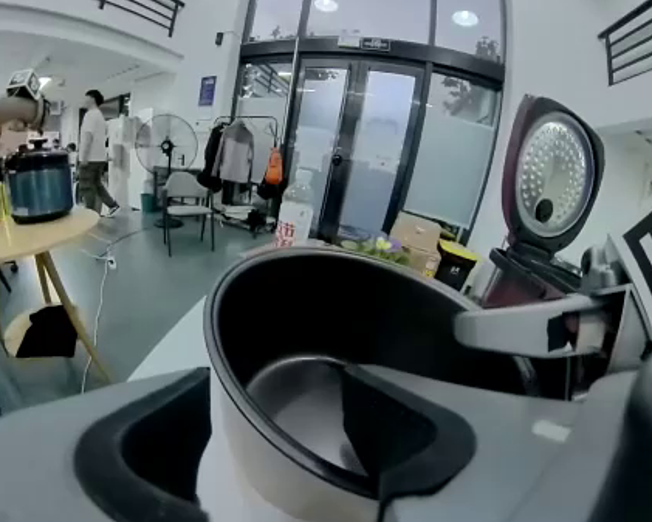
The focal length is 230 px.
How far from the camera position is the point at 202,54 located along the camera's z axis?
2.489 metres

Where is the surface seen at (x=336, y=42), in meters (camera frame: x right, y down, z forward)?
(0.272, -2.747, 2.338)

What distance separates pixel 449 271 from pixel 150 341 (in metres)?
2.670

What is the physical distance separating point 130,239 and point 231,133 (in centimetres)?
183.5

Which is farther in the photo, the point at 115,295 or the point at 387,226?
the point at 387,226

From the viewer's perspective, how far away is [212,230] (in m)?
2.209

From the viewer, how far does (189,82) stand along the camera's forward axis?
2686 millimetres

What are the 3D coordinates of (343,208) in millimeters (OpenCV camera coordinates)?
(238, -704, 3124)

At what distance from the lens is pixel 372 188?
2.948 m

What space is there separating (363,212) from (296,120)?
1.553 meters

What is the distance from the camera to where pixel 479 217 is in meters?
2.618

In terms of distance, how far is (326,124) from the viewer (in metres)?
2.803

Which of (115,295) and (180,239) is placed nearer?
(115,295)

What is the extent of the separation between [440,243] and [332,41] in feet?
9.217

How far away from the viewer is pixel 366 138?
2758 mm

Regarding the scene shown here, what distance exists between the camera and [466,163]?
2.585 metres

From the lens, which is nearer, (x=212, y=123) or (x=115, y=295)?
(x=115, y=295)

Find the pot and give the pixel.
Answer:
(324, 312)
